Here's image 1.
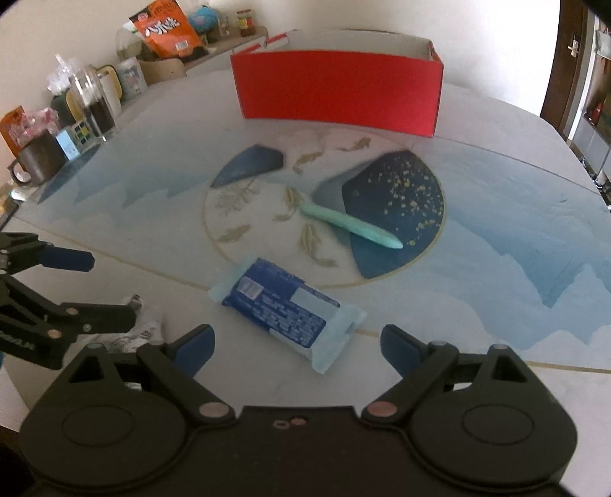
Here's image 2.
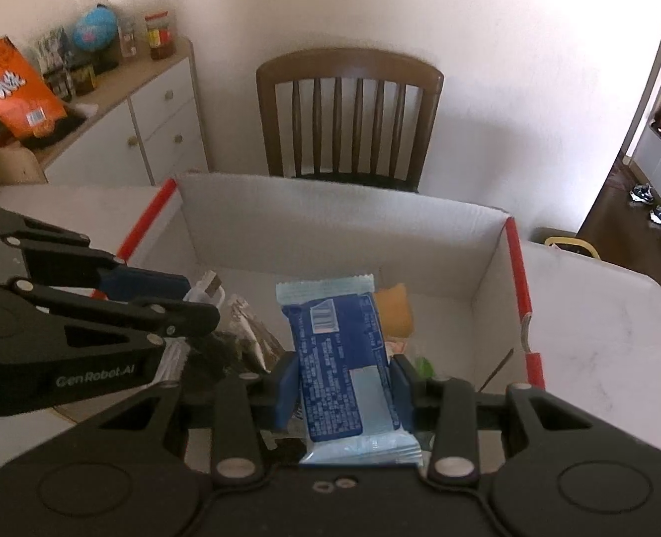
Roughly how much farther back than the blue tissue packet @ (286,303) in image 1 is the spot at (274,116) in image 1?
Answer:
0.194 meters
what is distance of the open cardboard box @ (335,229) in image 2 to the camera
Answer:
0.297 meters
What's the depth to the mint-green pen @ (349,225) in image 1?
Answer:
0.227 meters
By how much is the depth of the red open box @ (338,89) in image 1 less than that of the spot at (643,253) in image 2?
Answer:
1.170 meters
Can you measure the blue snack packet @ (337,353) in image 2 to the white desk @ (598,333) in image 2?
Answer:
0.320 meters
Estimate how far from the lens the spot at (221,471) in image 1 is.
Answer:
0.039 meters
